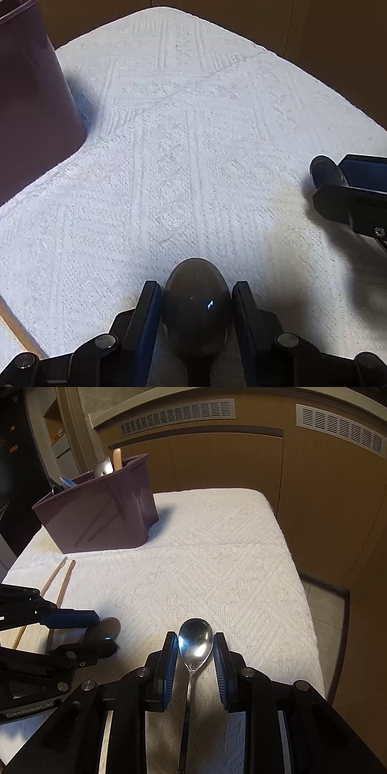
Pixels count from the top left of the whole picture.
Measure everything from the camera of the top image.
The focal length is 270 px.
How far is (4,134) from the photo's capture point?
12.5 centimetres

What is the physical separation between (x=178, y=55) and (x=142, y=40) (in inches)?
2.02

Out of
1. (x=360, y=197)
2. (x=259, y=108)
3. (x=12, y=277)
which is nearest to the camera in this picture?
(x=360, y=197)

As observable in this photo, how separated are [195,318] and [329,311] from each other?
0.222 ft

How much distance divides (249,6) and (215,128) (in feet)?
1.968

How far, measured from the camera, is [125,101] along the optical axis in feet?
0.635

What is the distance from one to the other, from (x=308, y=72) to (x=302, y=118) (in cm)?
68.0

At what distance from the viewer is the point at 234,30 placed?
62.9 centimetres

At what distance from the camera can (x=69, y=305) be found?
12.2 cm

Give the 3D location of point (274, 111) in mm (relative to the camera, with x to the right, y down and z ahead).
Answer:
(57, -59, 183)

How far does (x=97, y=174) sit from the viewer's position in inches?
6.33

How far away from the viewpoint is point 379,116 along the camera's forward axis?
54.7 cm

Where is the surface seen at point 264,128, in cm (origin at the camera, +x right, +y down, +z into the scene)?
(4.7, -4.4, 17.5)

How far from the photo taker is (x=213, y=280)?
0.119m

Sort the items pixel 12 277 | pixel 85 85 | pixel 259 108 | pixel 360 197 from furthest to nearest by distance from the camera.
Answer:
pixel 85 85 → pixel 259 108 → pixel 12 277 → pixel 360 197

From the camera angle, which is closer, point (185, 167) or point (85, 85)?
point (185, 167)

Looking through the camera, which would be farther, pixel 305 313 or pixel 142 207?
pixel 142 207

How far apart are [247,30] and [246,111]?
0.601 m

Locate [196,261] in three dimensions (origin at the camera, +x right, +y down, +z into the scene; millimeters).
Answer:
(1, 32, 125)

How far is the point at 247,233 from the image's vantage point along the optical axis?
0.453 ft

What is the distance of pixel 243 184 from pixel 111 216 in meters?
0.076

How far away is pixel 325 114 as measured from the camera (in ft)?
0.596

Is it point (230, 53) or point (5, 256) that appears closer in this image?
point (5, 256)
